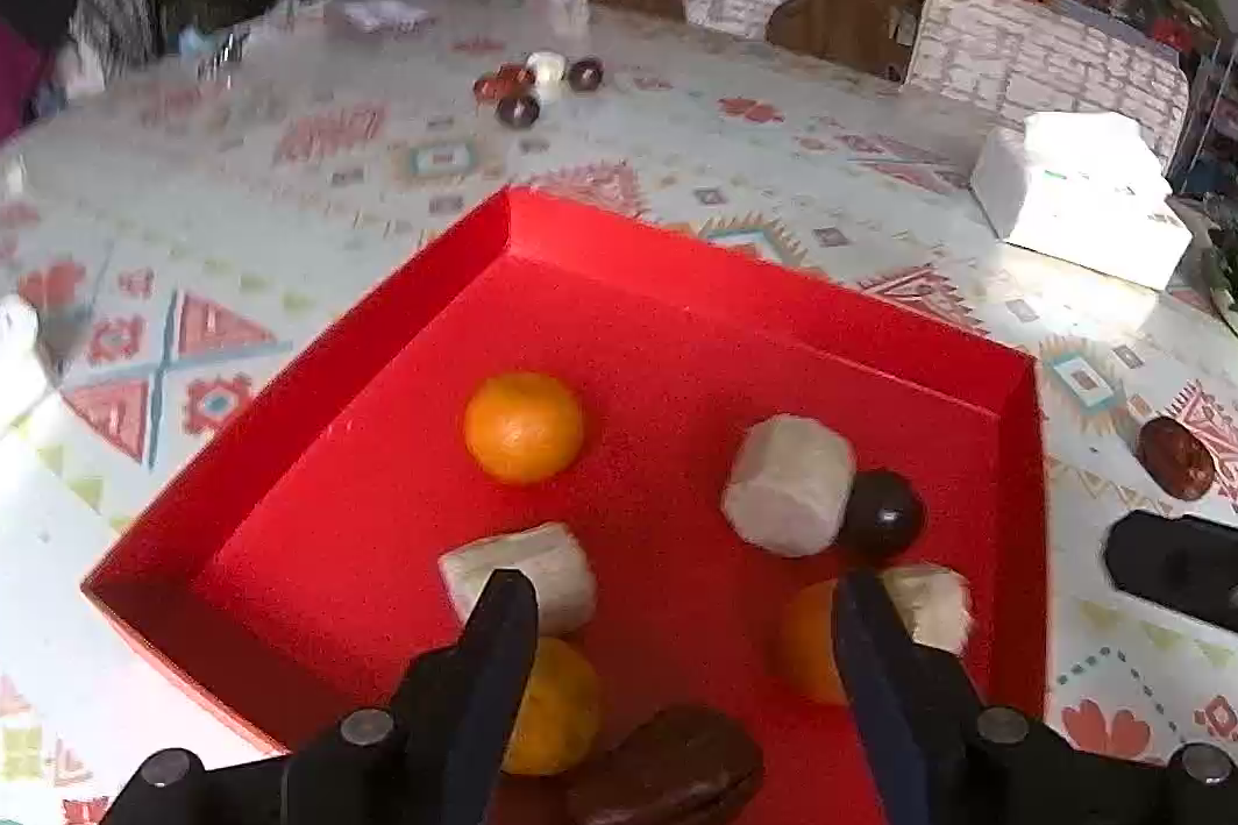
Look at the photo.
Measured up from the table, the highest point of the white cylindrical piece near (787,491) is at four centimetres.
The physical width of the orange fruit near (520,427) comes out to four centimetres.
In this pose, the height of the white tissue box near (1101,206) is eight centimetres.
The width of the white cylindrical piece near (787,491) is three centimetres.
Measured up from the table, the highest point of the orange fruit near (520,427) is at four centimetres.
